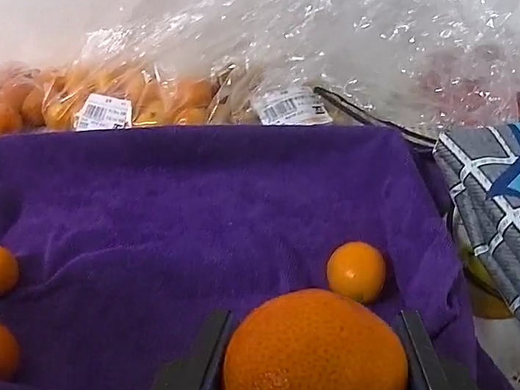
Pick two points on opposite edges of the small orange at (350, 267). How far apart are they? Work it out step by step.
Real span: about 3.1 cm
Edges: (329, 259), (384, 282)
Span in the image = sqrt((384 - 329)^2 + (282 - 259)^2) = 60 px
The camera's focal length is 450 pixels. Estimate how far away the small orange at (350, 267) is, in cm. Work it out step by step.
Distance = focal length * real span / span in the image = 450 * 3.1 / 60 = 23.2 cm
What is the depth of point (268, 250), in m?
0.265
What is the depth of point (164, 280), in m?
0.249
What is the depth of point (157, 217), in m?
0.291
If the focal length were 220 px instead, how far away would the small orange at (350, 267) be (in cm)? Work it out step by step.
Distance = focal length * real span / span in the image = 220 * 3.1 / 60 = 11.4 cm
